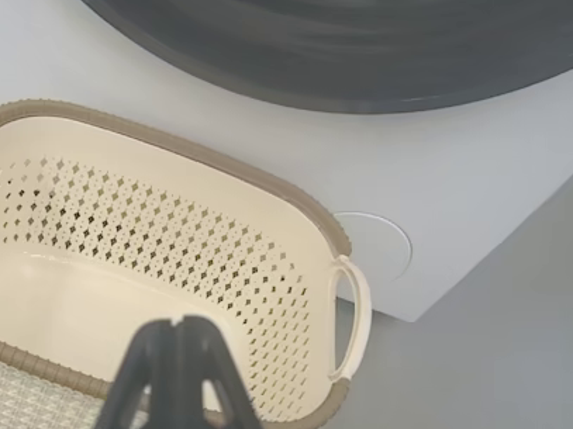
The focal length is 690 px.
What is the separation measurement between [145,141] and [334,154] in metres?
0.142

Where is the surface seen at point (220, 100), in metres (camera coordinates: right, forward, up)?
(-0.048, 0.497, 0.081)

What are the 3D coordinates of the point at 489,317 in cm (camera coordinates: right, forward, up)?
(21.3, 76.8, -11.1)

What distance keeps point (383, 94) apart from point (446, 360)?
345mm

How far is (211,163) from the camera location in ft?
1.723

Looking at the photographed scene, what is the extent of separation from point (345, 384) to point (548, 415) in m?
0.354

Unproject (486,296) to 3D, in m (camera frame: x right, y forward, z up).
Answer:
(0.217, 0.791, -0.091)

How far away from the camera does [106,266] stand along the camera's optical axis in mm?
571

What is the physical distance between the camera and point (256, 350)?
0.570m

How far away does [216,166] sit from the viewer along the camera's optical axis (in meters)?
0.526

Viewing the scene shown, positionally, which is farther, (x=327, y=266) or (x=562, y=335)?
(x=562, y=335)

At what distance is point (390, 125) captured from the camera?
0.510 metres

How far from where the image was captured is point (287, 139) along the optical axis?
521 mm

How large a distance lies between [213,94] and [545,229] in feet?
2.001

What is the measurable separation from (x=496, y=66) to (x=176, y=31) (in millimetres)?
191

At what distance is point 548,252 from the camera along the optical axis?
914 millimetres

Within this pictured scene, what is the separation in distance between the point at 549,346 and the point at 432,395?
0.661 feet

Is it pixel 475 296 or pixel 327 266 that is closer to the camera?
pixel 327 266

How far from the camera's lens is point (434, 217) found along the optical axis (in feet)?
1.888

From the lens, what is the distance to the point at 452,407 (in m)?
0.653
